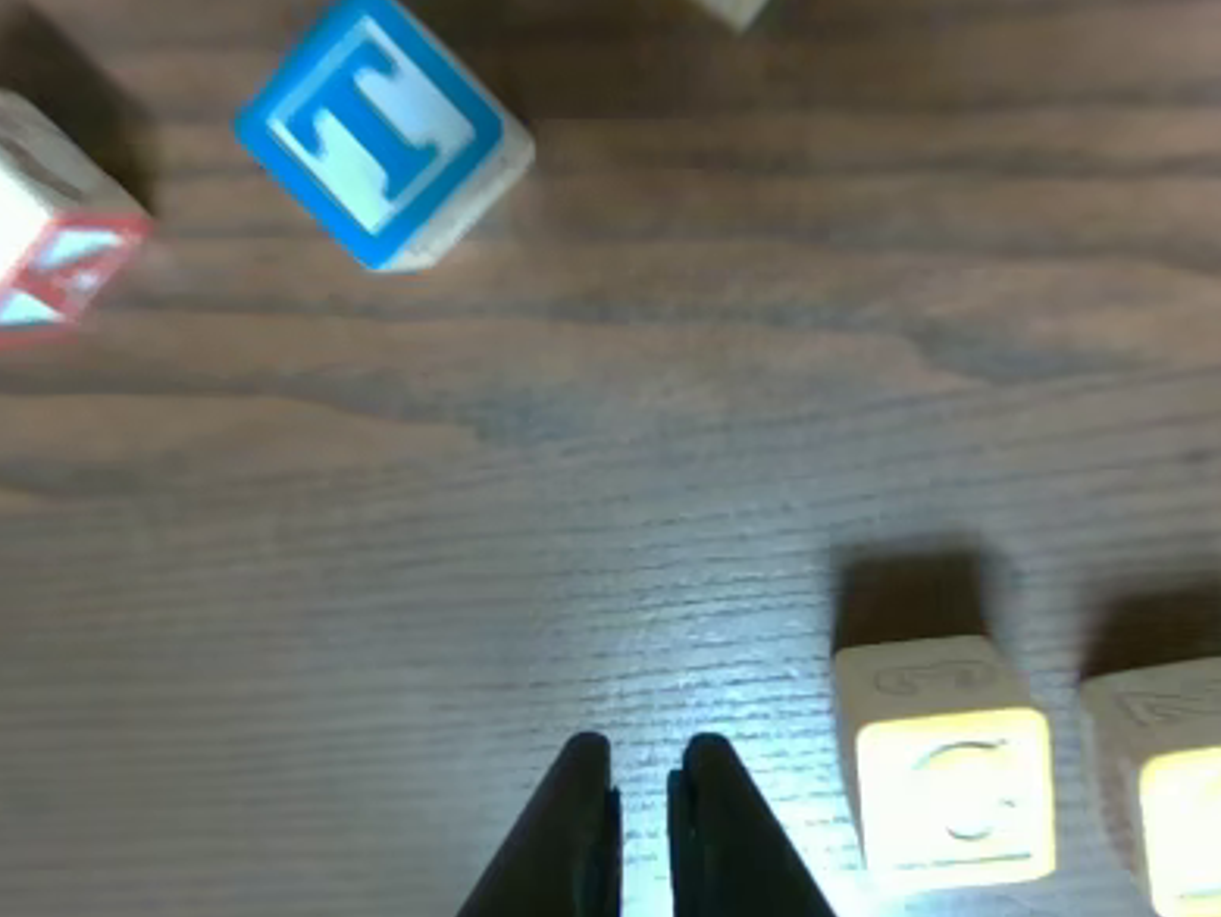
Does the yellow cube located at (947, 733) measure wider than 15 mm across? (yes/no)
yes
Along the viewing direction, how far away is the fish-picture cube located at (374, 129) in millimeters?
146
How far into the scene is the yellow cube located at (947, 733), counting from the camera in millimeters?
159
